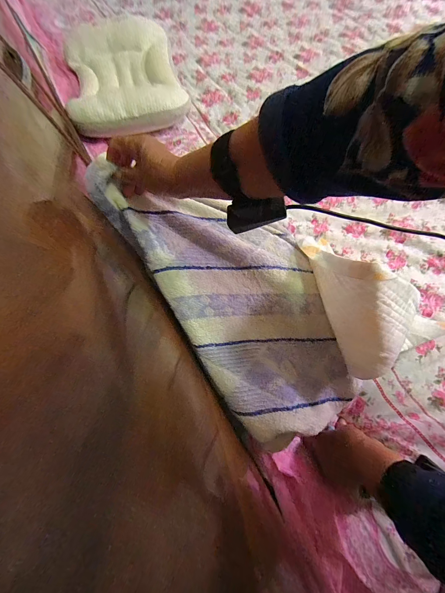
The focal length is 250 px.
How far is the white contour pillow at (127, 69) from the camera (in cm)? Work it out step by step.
Edge pixels: (66, 104), (190, 104)
True size ~ 31.6 cm
Size in the image = 190 - 66 = 124 px
Distance = focal length * true size / size in the image = 250 * 31.6 / 124 = 63.7 cm
